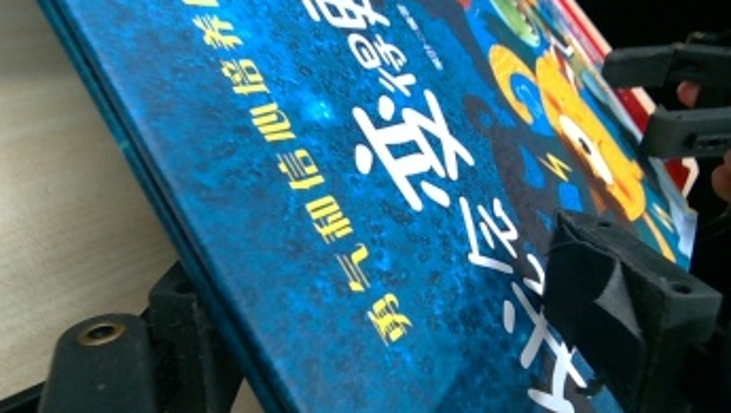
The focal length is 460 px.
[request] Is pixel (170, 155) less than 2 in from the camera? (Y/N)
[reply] N
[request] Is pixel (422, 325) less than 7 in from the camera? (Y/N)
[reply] Y
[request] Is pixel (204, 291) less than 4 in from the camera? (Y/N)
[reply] Y
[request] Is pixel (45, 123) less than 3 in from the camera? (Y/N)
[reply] N
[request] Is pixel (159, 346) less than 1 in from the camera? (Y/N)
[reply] N
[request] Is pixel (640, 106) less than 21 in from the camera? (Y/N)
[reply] Y
